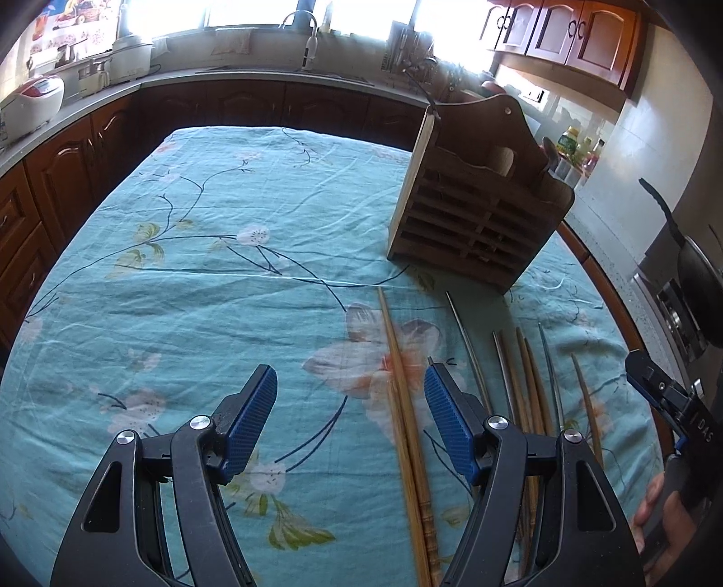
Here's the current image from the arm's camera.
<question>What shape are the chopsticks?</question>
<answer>long and thin</answer>
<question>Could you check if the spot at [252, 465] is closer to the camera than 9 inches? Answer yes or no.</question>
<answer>Yes</answer>
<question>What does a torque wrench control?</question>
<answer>how tightly a bolt is turned</answer>
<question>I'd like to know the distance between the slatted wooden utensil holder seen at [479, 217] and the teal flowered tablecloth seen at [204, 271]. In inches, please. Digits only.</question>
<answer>9.2</answer>
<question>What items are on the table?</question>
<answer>chopsticks and a slatted wooden holder</answer>
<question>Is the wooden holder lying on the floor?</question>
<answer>No, it is standing on the table.</answer>
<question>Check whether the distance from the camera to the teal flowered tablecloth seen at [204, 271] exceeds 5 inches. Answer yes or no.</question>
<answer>Yes</answer>
